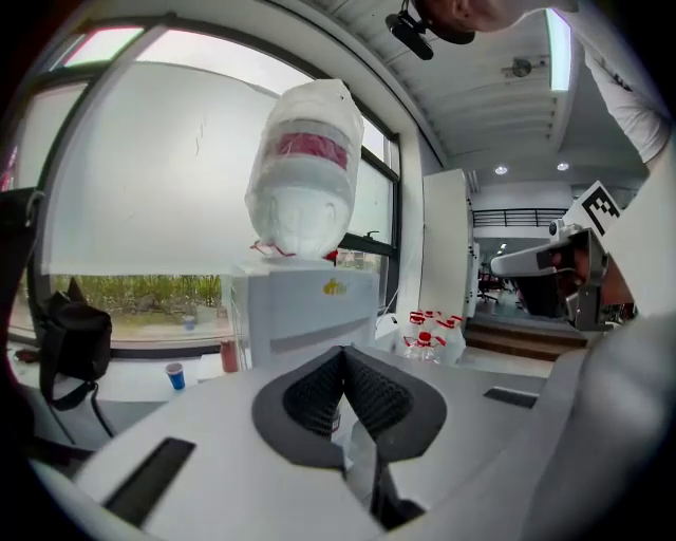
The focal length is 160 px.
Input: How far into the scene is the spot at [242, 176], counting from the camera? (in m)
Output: Maybe 0.677 meters.
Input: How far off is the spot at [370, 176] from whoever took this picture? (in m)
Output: Approximately 1.301 meters.
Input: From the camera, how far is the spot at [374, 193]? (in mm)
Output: Estimated at 1360 millimeters.
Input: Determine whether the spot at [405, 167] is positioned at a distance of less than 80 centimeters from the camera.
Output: no
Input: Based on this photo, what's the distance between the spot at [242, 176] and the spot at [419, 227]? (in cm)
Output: Estimated: 150.2 centimeters.
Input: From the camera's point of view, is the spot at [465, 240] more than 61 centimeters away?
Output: yes
